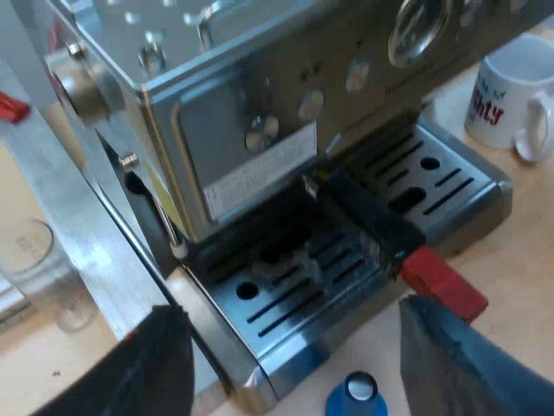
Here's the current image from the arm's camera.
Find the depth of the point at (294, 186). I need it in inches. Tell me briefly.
Looks like 19.9 in.
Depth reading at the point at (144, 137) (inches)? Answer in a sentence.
I'd estimate 8.7 in.
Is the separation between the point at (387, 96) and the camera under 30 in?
Yes
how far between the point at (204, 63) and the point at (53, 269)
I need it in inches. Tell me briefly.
Somewhere around 11.5 in.
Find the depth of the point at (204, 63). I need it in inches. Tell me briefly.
8.0 in or so.
